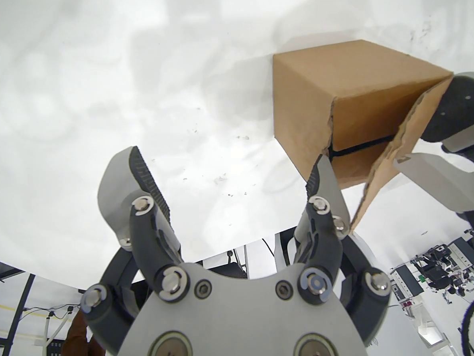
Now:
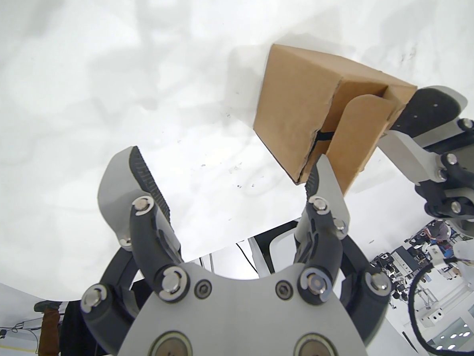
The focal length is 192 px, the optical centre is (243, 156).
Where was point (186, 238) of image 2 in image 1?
[190, 241]
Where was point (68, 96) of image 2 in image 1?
[43, 132]
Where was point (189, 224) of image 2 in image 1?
[188, 229]
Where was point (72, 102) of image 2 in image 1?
[48, 137]
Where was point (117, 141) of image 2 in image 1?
[96, 164]
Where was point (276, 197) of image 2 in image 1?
[275, 202]
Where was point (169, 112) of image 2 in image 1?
[133, 135]
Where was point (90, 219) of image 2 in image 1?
[96, 226]
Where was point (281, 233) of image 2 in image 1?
hidden
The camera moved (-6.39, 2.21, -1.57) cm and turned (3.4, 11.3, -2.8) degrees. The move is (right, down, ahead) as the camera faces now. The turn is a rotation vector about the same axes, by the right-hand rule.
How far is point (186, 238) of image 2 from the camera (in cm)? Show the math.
Same point in image 1: (190, 241)
Lens distortion: small
Corrected for the turn = (190, 241) rotated by (-3.4, -11.3, 2.8) degrees = (139, 259)
Parallax in x = 139 − 186 = -47 px
Pixels from centre = 139 − 243 = -104 px
Depth = (focal length × move right − pixels from centre × move ahead) / parallax = (192 × (-6.39) − (-104) × (-1.57)) / (-47) = (-1226.88 − 163.28) / (-47) = -1390.16 / (-47) = 29.6 cm
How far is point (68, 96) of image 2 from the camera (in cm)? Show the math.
Same point in image 1: (43, 132)
Lens distortion: too large to triangulate
Depth ≈ 12.8 cm
